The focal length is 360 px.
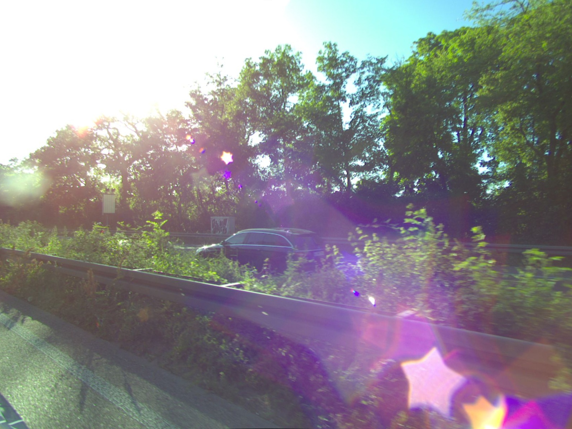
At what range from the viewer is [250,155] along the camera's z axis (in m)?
29.1

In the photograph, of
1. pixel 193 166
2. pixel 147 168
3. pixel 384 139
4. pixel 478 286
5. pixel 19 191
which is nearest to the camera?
pixel 478 286

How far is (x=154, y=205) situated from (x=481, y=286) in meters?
32.6

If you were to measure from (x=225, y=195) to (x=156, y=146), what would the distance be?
7384 millimetres

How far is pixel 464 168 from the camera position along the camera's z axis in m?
18.1

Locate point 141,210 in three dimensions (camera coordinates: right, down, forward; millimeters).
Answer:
(-15532, -460, 37633)

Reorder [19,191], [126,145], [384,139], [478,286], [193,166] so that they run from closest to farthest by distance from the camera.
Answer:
[478,286] < [384,139] < [193,166] < [126,145] < [19,191]

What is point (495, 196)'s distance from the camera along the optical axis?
17.6 meters

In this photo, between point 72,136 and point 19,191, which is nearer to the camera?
point 72,136

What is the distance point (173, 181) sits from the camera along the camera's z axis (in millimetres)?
27206

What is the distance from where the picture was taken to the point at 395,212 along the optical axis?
20036mm

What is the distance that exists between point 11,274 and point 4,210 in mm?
74074

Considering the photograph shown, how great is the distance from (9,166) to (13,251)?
74.2 metres

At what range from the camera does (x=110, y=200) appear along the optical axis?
128 ft

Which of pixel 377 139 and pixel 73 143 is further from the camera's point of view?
pixel 73 143

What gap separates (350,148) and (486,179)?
21.7ft

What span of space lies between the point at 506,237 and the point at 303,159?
1088 cm

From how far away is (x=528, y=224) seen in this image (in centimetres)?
1612

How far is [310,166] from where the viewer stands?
22628 mm

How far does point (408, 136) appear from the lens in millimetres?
18511

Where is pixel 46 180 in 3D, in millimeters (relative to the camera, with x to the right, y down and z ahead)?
(-33035, -4516, 47722)

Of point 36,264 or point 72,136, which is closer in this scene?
point 36,264

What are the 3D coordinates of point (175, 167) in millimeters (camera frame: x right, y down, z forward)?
(-8649, -3578, 27504)
